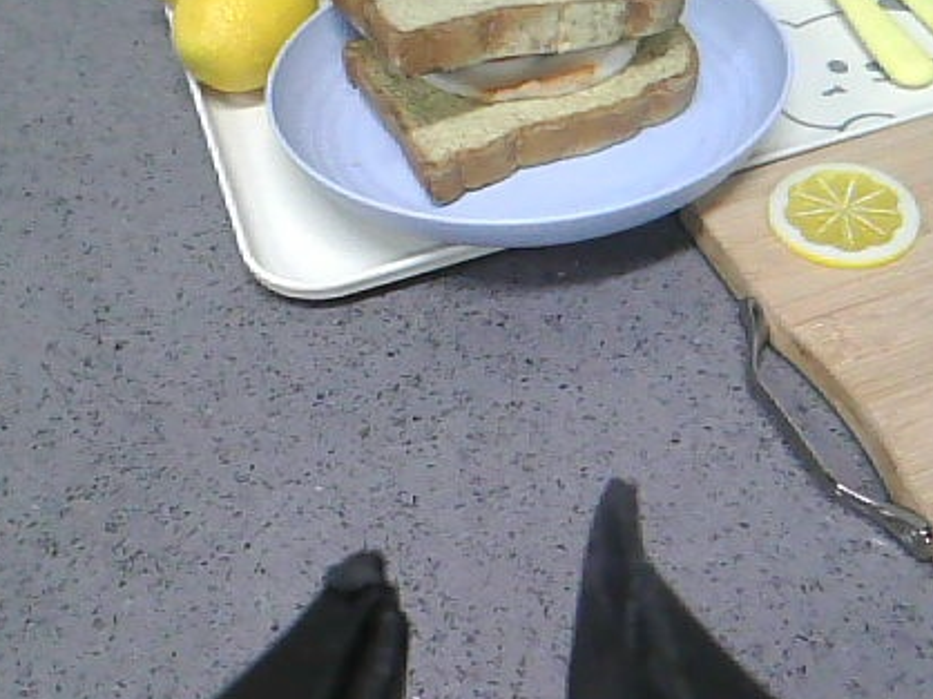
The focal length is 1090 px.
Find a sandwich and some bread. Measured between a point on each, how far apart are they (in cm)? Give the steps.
Sandwich: pixel (507, 54), depth ≈ 43.5 cm
Bread: pixel (451, 7), depth ≈ 43.1 cm
Offset in the image plane ≈ 2.8 cm
Depth offset = 43.5 - 43.1 = 0.4 cm
Distance = √(offset in the image plane² + depth offset²) = √(2.8² + 0.4²) = 2.8 cm
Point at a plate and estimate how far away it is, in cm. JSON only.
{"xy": [576, 188], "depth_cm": 45.0}
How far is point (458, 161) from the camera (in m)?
0.440
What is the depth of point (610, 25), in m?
0.441
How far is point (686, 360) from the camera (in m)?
0.410
